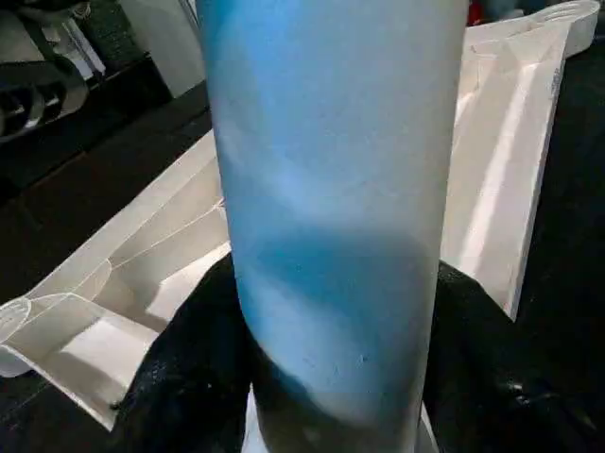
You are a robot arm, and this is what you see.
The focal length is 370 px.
**Question:** Estimate the real-world distance between the surface at (284, 327) and the surface at (290, 381).
**Answer:** approx. 0.013 m

**Question:** Camera distance of the leg seen at (332, 190)?
**Answer:** approx. 0.056 m

**Question:** I wonder if the surface at (190, 238) is further away from the camera than the surface at (503, 368).
**Answer:** yep

